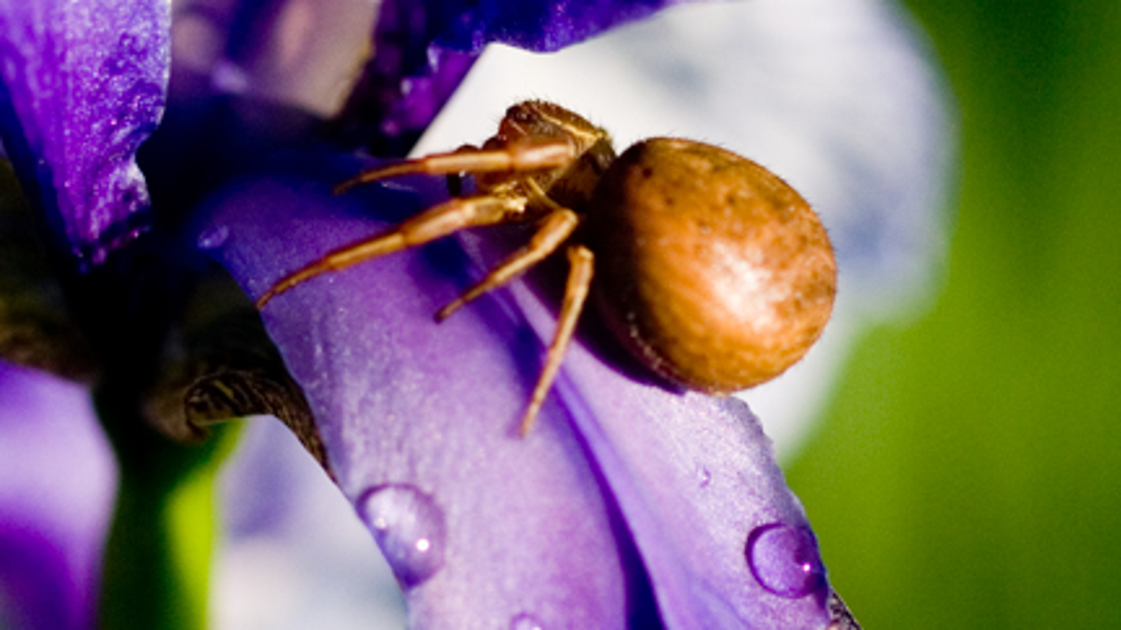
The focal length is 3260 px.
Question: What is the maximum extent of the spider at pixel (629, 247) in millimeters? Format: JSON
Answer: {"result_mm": 14}

